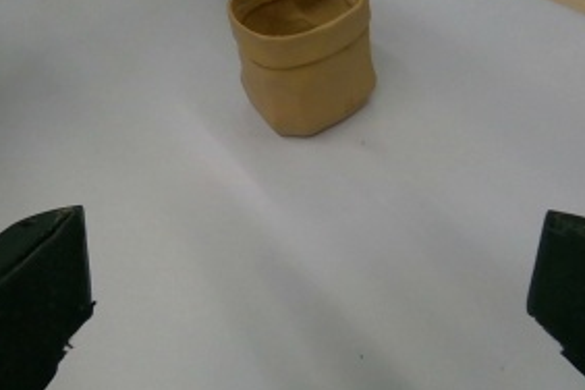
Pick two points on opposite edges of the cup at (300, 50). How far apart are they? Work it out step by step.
Actual size ≈ 7.2 cm
Opposite edges: (241, 58), (368, 42)
Apparent size = √((368 − 241)² + (58 − 42)²) = 128 px
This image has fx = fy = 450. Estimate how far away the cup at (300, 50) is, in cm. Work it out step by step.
Distance from the camera = focal length × actual size / apparent size = 450 × 7.2 / 128 = 25.3 cm
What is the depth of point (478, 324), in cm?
20.8
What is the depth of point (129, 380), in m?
0.22
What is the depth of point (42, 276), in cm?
7.2
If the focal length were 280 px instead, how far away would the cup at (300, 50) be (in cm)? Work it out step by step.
Distance from the camera = focal length × actual size / apparent size = 280 × 7.2 / 128 = 15.8 cm
